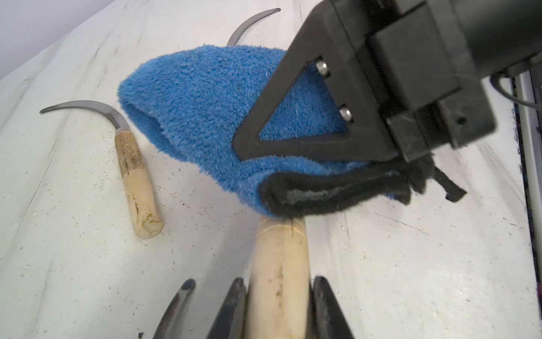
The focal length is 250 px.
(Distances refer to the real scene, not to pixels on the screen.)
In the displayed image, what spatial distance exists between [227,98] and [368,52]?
0.235 feet

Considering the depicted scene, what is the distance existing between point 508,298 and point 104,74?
521mm

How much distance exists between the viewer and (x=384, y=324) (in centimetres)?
18.2

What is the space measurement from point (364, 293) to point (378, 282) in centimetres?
1.3

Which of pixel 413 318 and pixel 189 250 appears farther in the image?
pixel 189 250

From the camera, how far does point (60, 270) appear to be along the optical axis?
24.0 cm

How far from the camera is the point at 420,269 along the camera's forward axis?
19.5 cm

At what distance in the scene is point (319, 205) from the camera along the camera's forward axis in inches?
4.31

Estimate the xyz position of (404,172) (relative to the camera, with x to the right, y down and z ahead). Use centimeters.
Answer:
(6.2, 0.1, 11.5)

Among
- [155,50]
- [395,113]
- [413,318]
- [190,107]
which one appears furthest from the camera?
[155,50]

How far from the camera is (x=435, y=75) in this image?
0.07m

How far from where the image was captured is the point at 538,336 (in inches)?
6.49

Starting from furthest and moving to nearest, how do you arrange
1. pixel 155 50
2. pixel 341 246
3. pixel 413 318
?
pixel 155 50, pixel 341 246, pixel 413 318

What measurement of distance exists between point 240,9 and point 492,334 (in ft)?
1.66

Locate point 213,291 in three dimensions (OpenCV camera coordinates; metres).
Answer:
(-0.044, 0.089, 0.211)

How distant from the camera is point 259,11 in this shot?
17.03 inches

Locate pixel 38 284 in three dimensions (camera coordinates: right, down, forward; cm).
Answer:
(-19.9, 9.1, 23.6)

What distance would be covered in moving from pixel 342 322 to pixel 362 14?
0.309 feet

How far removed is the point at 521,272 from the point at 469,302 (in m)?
0.05

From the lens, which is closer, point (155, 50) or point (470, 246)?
point (470, 246)

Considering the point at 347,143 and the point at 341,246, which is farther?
the point at 341,246

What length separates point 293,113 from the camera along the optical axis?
12.7cm

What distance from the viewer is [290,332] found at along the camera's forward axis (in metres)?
0.07
